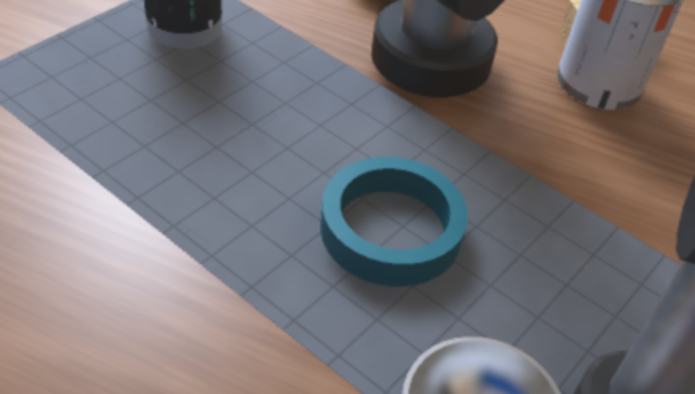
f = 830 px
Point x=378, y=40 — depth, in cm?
68.5 cm.
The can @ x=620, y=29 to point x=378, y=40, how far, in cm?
19.0 cm.
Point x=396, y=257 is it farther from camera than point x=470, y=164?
No.
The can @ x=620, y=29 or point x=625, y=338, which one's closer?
Point x=625, y=338.
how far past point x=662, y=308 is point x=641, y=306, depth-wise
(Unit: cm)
15.0 cm.
